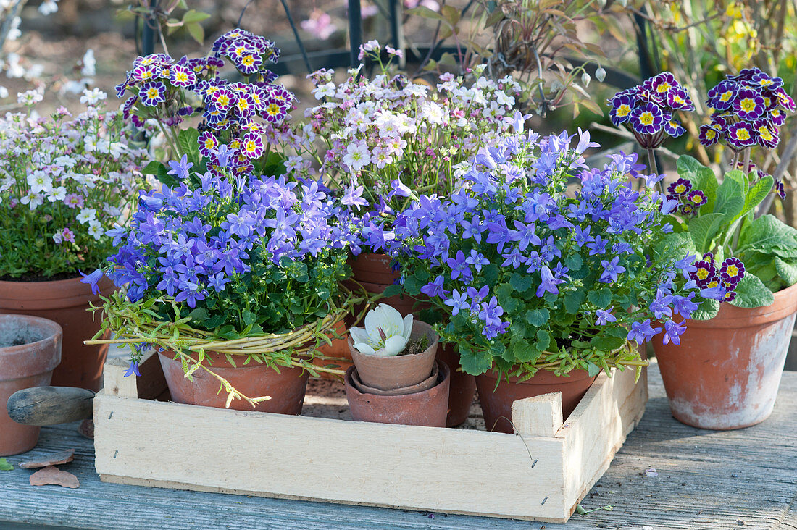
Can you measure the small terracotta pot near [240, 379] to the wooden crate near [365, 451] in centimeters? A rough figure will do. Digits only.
12
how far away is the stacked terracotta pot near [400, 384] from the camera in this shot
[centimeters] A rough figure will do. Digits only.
94
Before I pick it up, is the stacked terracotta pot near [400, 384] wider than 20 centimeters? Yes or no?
no
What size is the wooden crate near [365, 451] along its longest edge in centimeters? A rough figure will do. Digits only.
41
